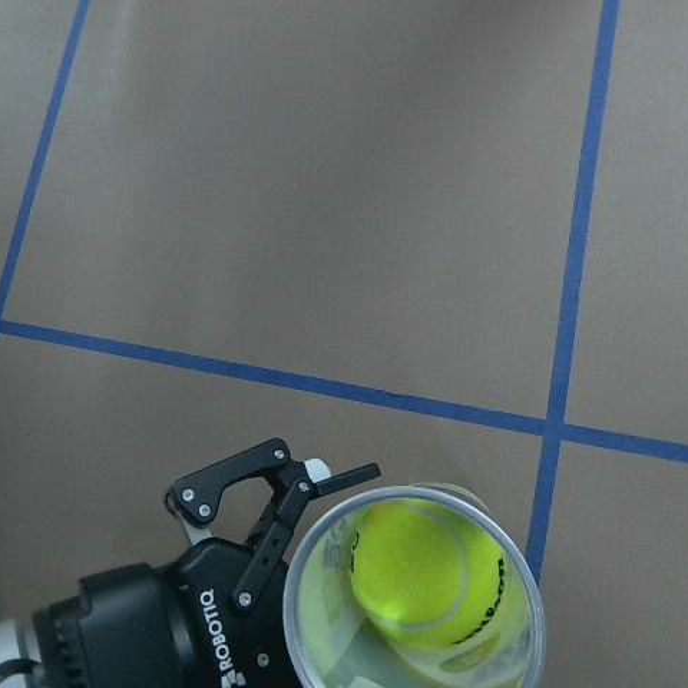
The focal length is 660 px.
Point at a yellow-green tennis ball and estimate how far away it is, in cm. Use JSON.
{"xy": [426, 566], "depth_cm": 28.1}
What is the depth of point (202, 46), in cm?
49.8
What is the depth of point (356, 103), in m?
0.46
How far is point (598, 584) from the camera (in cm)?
37.0
